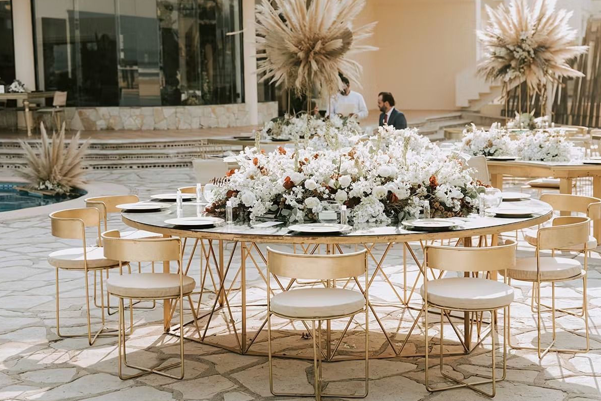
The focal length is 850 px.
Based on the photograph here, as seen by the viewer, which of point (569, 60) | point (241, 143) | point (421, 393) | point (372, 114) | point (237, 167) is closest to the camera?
point (421, 393)

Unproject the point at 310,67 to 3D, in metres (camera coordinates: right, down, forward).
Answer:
(0.11, -1.42, 9.01)

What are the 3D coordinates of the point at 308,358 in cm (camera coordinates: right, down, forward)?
(4, 89, 481)

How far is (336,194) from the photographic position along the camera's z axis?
4.71m

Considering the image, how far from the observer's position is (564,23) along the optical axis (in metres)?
11.0

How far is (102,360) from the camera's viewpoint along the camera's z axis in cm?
487

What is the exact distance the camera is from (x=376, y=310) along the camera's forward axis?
5.84 metres

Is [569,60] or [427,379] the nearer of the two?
[427,379]

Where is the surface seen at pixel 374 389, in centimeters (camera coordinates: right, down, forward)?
(38, 96, 432)

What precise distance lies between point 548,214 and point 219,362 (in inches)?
82.0

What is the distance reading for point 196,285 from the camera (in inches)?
266

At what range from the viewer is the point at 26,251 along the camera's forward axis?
7.88m

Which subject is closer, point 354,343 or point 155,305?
point 354,343

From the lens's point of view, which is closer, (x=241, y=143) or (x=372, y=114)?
(x=241, y=143)

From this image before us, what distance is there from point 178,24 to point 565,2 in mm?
10402

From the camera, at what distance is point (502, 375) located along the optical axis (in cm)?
441

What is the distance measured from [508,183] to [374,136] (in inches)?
189

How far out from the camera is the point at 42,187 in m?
11.4

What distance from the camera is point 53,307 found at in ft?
19.5

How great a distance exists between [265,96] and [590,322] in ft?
47.5

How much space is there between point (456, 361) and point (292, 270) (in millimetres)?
1263

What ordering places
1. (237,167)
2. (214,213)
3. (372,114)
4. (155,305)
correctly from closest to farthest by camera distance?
1. (214,213)
2. (155,305)
3. (237,167)
4. (372,114)

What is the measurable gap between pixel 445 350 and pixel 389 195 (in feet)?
3.15
